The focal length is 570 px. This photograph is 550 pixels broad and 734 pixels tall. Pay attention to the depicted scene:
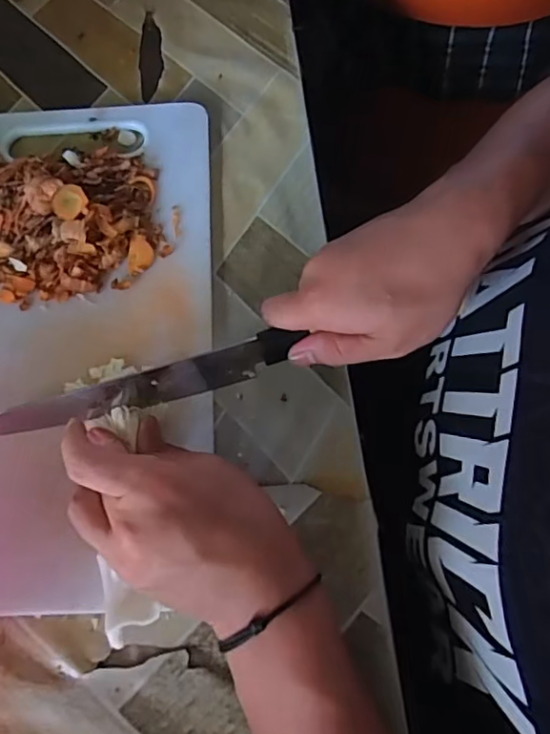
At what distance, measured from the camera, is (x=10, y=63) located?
414 mm

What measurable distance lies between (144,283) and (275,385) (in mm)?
107

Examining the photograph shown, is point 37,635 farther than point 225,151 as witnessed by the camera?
No

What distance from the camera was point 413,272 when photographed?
0.913 feet

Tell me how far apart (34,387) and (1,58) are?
0.936 feet

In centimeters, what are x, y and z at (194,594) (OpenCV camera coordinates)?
(-3.7, 9.4, 27.4)

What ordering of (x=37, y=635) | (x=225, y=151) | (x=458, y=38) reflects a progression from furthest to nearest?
(x=458, y=38) → (x=225, y=151) → (x=37, y=635)

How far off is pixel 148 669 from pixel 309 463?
0.131m

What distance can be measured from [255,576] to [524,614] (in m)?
0.105

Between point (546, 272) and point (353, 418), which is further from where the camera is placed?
point (353, 418)

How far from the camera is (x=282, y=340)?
31.6 centimetres

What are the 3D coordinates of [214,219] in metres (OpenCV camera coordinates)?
(-0.043, -0.107, 0.387)

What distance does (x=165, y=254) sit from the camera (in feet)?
1.215

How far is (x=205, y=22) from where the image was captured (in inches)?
16.84

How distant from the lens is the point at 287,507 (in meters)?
0.344

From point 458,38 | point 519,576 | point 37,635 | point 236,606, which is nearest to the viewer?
point 519,576

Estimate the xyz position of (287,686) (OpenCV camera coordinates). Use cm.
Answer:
(0.3, 12.5, 26.8)

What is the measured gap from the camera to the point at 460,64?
0.608 m

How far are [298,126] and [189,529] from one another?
0.948 ft

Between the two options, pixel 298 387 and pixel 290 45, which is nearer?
pixel 298 387

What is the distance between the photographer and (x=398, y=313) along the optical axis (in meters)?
0.280

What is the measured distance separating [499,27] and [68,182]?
19.75 inches

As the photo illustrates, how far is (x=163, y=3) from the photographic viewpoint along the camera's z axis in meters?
0.430
